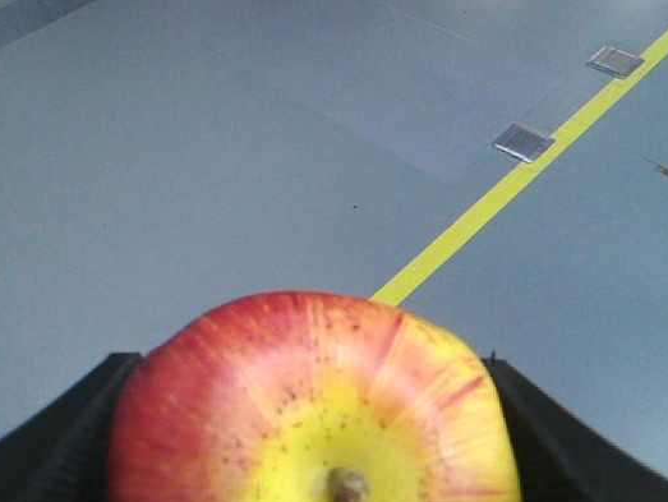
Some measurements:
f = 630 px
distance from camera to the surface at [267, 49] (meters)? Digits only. 1.98
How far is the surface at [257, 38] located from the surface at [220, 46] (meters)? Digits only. 0.12
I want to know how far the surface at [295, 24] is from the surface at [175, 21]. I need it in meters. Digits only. 0.41
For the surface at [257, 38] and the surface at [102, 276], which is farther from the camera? surface at [257, 38]
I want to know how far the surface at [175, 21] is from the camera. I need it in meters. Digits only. 2.11
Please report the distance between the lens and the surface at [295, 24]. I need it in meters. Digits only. 2.05
